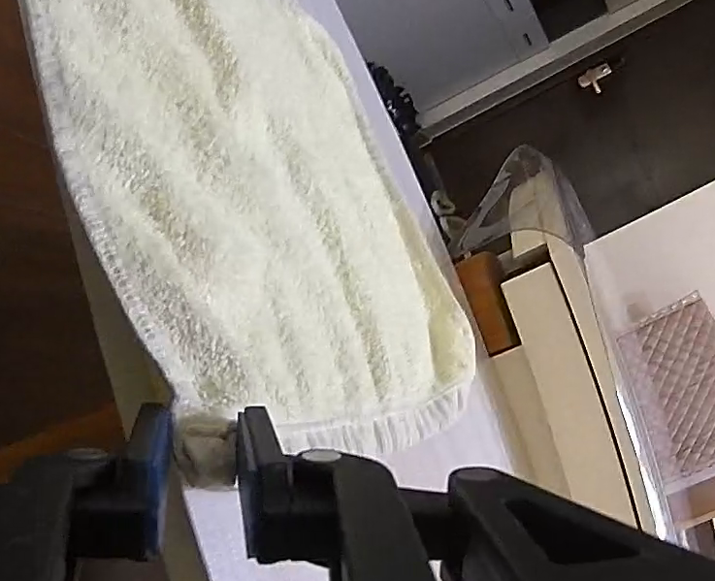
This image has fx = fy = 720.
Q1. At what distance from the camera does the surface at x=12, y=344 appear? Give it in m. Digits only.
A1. 0.86

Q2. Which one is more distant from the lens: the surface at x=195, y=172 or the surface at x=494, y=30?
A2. surface at x=494, y=30

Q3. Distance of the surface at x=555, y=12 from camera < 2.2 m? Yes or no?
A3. No

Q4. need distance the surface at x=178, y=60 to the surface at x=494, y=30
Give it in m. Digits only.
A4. 3.11

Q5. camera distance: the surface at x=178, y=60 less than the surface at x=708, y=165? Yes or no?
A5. Yes

